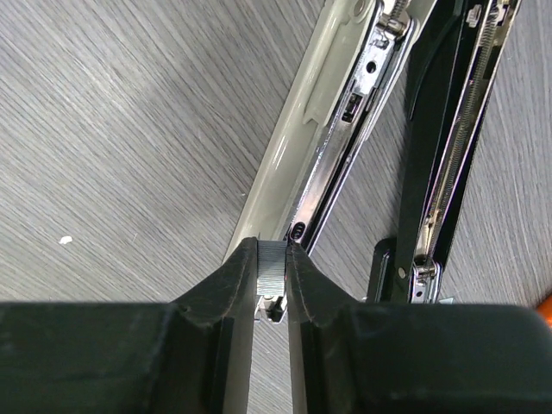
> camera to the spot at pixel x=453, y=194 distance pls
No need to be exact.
About 6 inches.
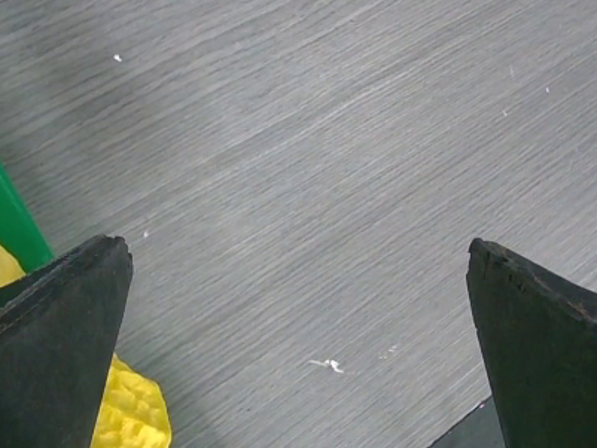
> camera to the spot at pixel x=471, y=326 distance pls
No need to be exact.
About 14 inches.
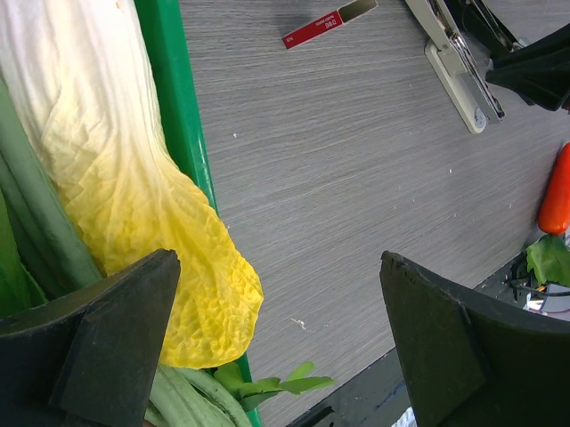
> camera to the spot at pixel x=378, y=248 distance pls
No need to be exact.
About 15 inches.
